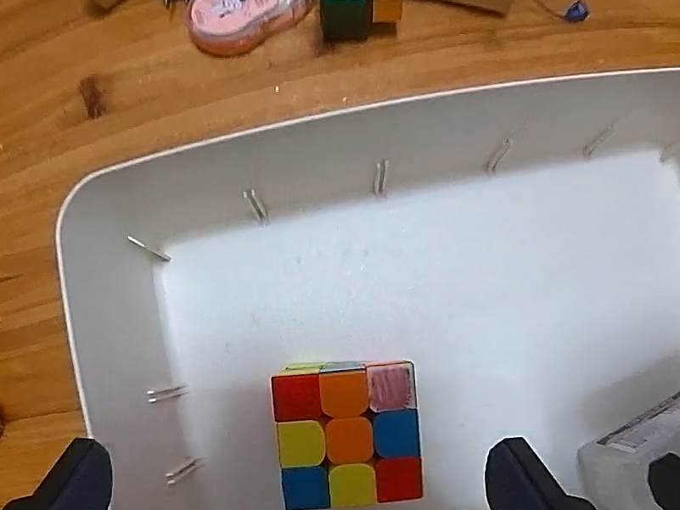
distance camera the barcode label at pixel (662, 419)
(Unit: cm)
The barcode label at pixel (662, 419) sits about 19.1 centimetres away.
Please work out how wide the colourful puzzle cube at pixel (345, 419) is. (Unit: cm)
5.2 centimetres wide.
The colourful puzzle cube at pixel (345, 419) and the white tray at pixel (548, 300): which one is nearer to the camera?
Pretty sure it's the colourful puzzle cube.
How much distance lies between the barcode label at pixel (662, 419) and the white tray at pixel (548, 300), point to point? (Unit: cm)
I get 8.1 centimetres.
